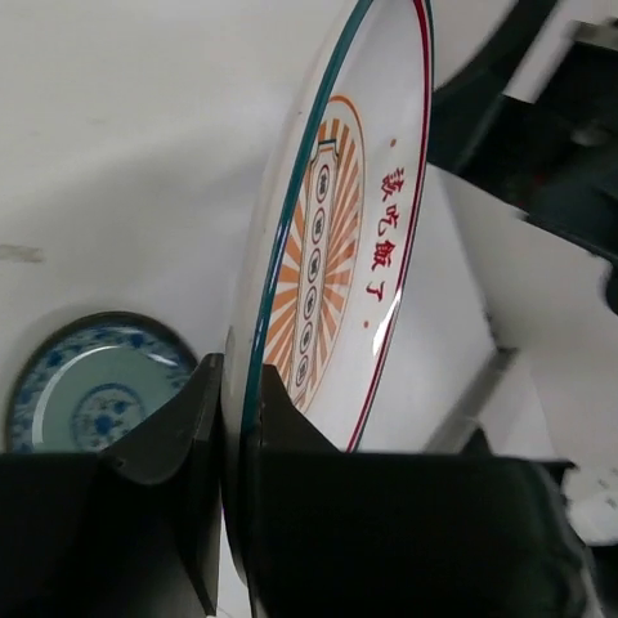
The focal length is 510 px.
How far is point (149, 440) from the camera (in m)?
0.084
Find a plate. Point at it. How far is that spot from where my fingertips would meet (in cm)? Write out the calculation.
Where the fingertips would meet: pixel (240, 370), depth ≈ 14.9 cm
Plate: pixel (111, 367), depth ≈ 35.4 cm
Ahead = object depth - fingertip depth = 35.4 - 14.9 = 20.5 cm
Right of the fingertips ≈ -9.9 cm
Down from the fingertips ≈ 2.1 cm
Distance = √(ahead² + right² + down²) = √(20.5² + (-9.9)² + 2.1²) = 22.9 cm
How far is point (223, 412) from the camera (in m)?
0.105
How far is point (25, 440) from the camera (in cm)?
31.0
